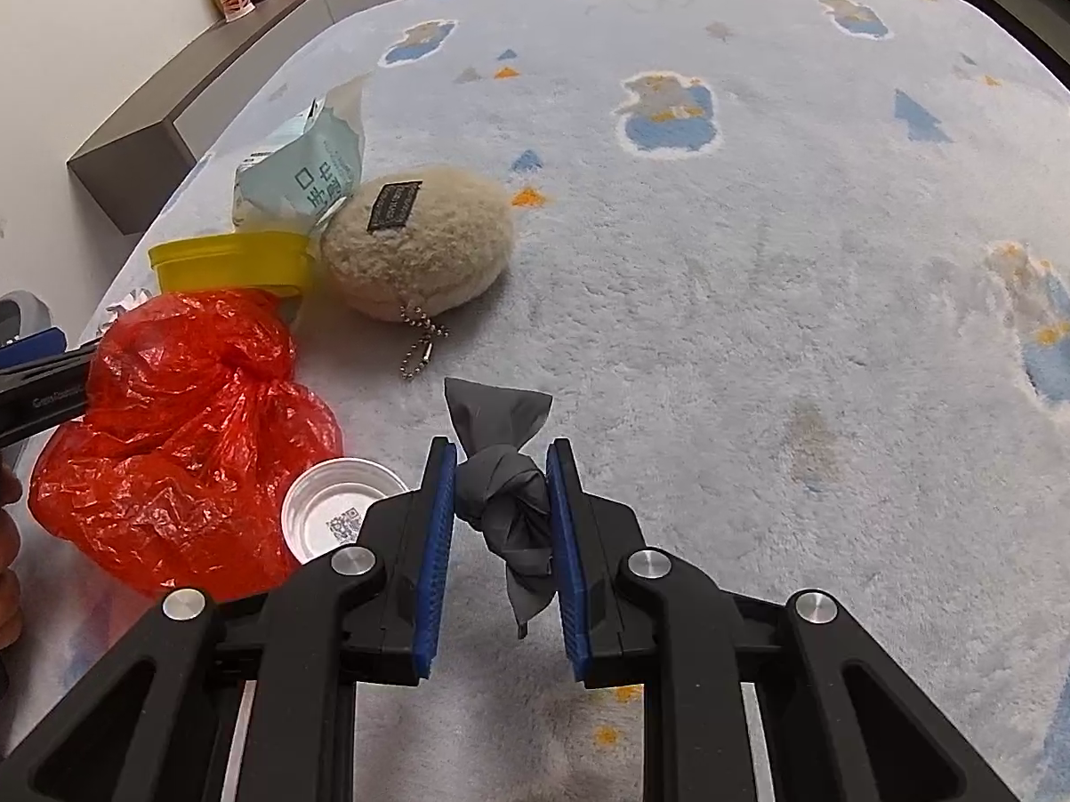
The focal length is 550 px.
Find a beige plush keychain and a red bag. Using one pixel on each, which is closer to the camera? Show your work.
Beige plush keychain: pixel (418, 243), depth ≈ 18.3 cm
Red bag: pixel (186, 451), depth ≈ 15.0 cm
Comparison: 15.0 < 18.3
Answer: red bag
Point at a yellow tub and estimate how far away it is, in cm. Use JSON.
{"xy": [275, 262], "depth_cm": 19.2}
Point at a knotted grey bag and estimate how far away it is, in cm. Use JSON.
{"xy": [502, 499], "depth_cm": 11.0}
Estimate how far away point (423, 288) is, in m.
0.187
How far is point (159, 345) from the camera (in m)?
0.155
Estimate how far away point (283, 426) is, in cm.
17.1
